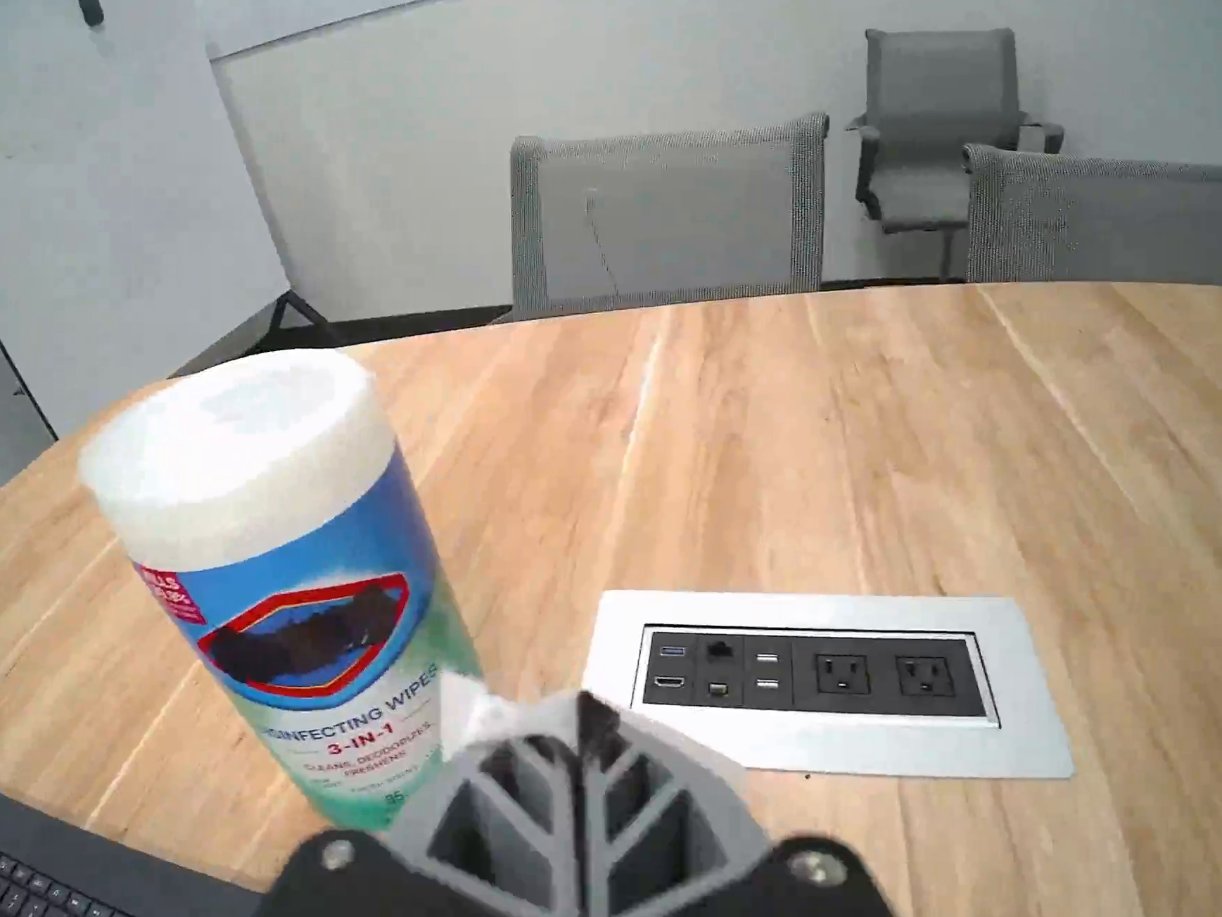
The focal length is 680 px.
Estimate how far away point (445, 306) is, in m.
2.714
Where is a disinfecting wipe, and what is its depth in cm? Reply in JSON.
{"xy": [254, 485], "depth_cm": 20.2}
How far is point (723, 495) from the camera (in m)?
0.504
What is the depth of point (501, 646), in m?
0.418
